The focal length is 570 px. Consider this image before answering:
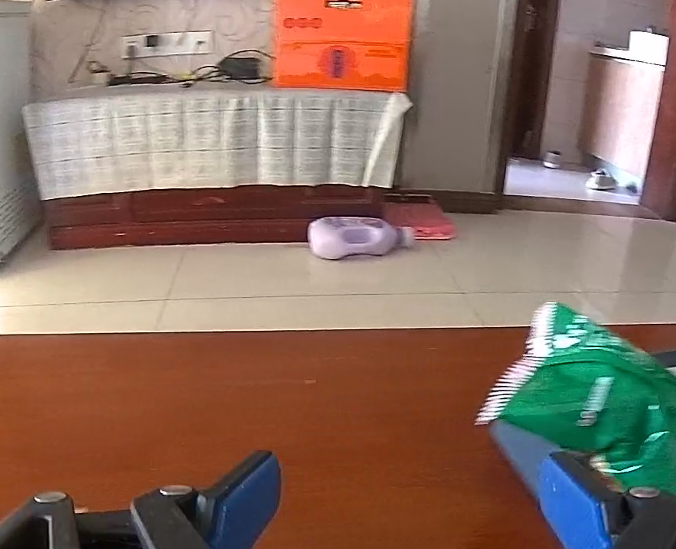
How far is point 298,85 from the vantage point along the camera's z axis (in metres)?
1.69

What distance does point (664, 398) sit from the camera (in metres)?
0.24

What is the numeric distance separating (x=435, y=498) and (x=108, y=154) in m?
1.68

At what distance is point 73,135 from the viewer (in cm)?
163.8

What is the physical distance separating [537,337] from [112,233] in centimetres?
173.3

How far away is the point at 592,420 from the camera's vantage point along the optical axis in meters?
0.23

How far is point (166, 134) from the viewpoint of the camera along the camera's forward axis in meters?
1.67

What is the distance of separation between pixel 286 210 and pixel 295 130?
0.27 m

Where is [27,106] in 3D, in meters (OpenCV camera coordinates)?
(-0.996, -0.545, 1.576)

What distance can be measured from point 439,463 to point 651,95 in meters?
3.12

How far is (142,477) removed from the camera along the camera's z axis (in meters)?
0.28

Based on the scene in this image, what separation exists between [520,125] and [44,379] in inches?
140.25

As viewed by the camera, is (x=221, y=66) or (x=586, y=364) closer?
(x=586, y=364)

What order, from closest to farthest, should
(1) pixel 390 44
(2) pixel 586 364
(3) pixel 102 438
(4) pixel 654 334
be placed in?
(2) pixel 586 364 → (3) pixel 102 438 → (4) pixel 654 334 → (1) pixel 390 44

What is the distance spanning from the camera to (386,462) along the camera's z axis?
30.3 cm

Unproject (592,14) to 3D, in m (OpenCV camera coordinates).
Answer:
(1.589, -1.747, 3.200)

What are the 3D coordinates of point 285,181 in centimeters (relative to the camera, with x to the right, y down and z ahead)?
(-16.7, -28.9, 177.3)

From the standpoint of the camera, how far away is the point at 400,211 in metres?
2.08

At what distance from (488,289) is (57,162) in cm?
139.5

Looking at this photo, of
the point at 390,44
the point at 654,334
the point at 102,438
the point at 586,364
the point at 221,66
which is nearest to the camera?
the point at 586,364

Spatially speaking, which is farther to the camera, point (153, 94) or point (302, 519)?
point (153, 94)

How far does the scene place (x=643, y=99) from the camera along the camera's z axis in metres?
2.80

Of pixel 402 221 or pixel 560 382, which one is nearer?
pixel 560 382
